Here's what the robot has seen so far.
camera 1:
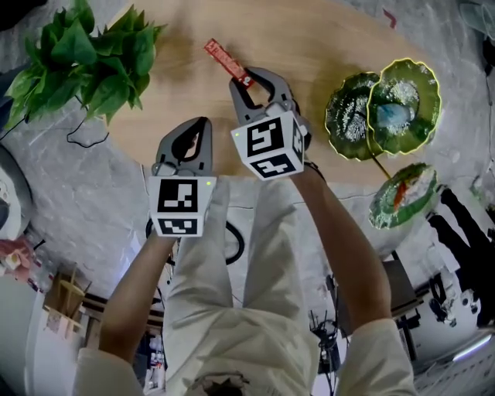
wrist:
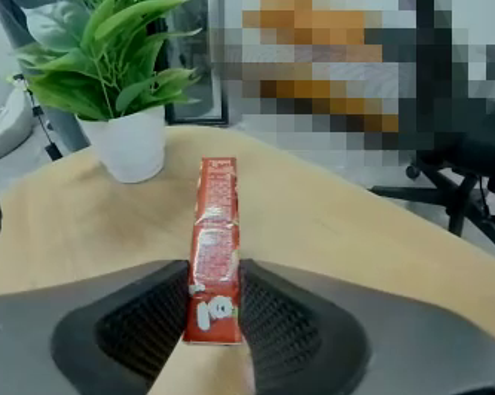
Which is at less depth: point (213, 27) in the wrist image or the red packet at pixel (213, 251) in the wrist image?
the red packet at pixel (213, 251) in the wrist image
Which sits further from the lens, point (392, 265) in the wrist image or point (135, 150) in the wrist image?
point (135, 150) in the wrist image
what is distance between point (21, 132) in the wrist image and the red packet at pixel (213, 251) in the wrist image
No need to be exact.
79 inches
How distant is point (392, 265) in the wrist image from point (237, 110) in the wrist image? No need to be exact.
61 inches
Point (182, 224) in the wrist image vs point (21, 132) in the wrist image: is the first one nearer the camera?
yes
